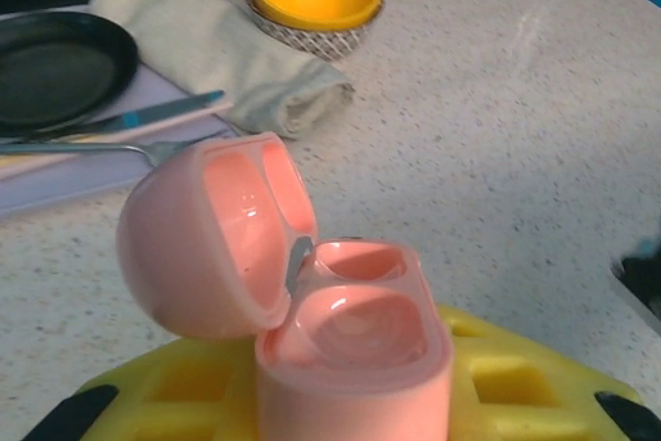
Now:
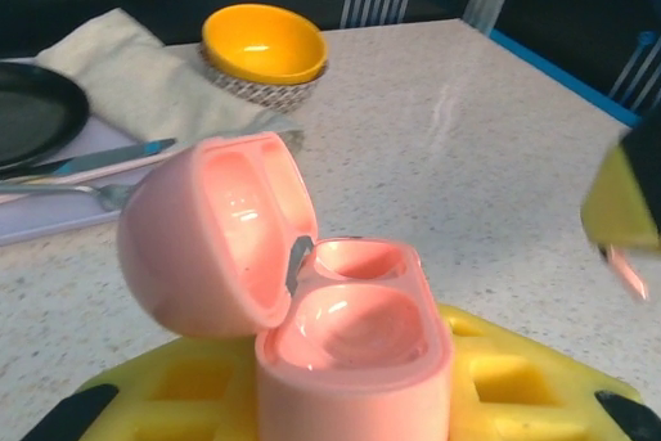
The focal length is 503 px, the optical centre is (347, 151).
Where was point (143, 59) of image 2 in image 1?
[191, 4]
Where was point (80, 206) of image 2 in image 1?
[129, 165]
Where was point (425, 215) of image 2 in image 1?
[484, 173]
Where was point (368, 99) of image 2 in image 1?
[432, 37]
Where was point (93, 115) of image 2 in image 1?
[143, 65]
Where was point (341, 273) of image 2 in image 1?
moved
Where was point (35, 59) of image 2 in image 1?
[87, 7]
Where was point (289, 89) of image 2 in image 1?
[339, 35]
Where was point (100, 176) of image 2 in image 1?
[149, 133]
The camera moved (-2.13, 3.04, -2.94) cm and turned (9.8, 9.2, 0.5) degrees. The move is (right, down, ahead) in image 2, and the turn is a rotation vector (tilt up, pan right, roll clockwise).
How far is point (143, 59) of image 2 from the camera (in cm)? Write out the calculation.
Same point in image 1: (191, 4)
Lens distortion: small
With the camera's turn undone = (191, 4) rotated by (-9.8, -9.2, -0.5) degrees = (103, 89)
Parallax in x = 103 - 143 = -40 px
Pixels from centre = 103 - 347 = -244 px
Depth = (focal length * move right - pixels from centre * move ahead) / parallax = (503 * (-2.13) - (-244) * (-2.94)) / (-40) = (-1071.39 - 717.36) / (-40) = -1788.75 / (-40) = 44.7 cm
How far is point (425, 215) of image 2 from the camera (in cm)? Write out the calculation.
Same point in image 1: (484, 173)
Lens distortion: small
With the camera's turn undone = (484, 173) rotated by (-9.8, -9.2, -0.5) degrees = (403, 258)
Parallax in y = 258 - 215 = 43 px
Pixels from centre = 258 - 151 = 107 px
Depth = (focal length * move down - pixels from centre * move ahead) / parallax = (503 * 3.04 - 107 * (-2.94)) / 43 = (1529.12 - (-314.58)) / 43 = 1843.7 / 43 = 42.9 cm
